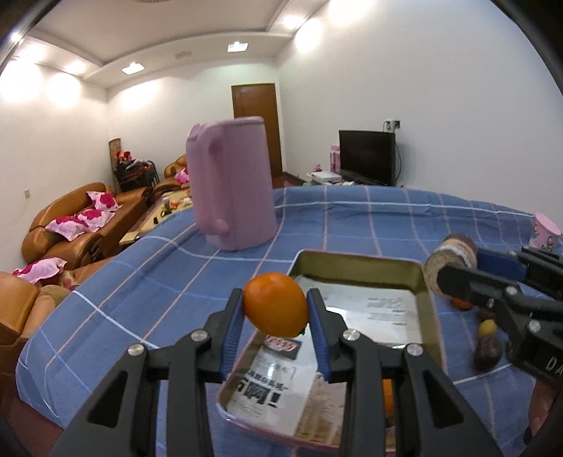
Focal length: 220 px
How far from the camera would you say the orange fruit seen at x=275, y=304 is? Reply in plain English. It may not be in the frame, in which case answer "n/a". Close to 4.1 inches.
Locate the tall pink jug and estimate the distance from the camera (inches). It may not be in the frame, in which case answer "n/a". x=232, y=186, 12.4 inches
